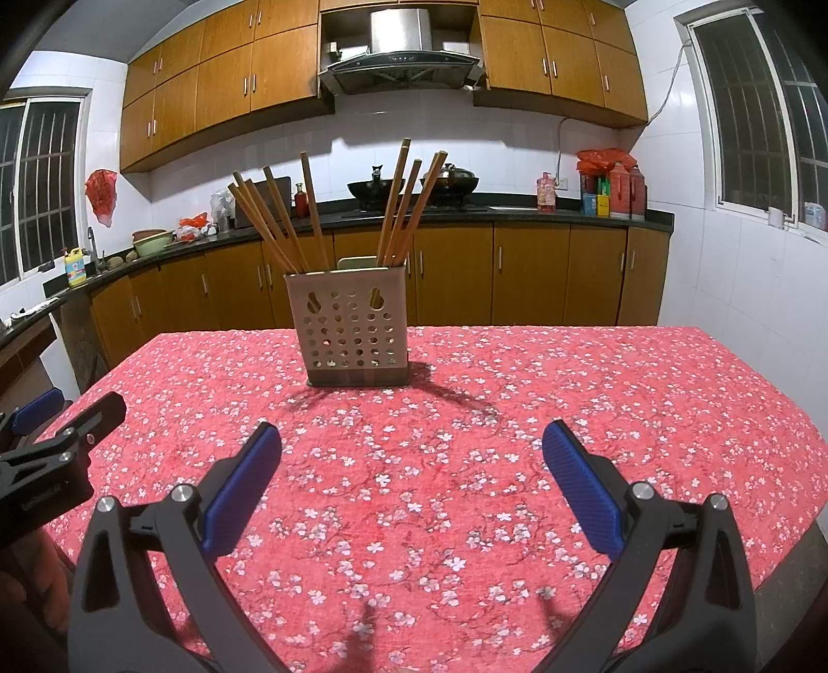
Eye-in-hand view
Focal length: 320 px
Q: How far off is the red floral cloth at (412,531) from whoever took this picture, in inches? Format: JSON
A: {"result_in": 7.8}
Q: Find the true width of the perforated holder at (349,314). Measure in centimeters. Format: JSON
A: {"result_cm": 12.8}
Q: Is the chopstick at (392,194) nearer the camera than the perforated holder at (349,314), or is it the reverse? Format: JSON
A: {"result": "chopstick"}
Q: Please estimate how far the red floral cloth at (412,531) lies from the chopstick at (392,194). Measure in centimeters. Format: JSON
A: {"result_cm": 28.7}
